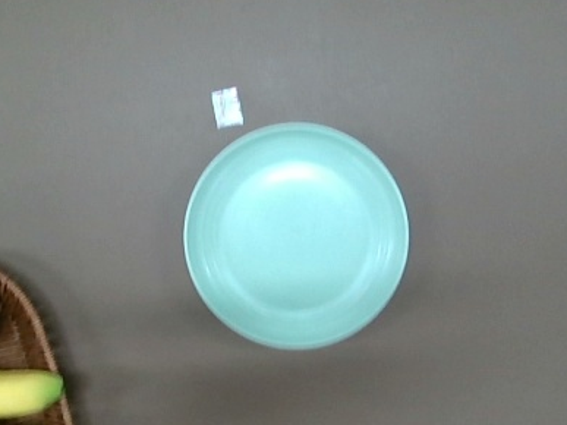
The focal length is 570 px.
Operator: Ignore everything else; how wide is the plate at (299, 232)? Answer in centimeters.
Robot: Best guess: 19.8 cm.
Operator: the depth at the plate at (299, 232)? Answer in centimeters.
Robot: Estimated at 51.6 cm.
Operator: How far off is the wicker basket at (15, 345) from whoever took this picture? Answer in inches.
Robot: Roughly 21.0 in from the viewpoint.
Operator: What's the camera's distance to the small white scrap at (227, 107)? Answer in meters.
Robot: Depth: 0.510 m.
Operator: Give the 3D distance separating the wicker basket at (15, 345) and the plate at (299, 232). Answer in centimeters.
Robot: 28.7 cm or so.
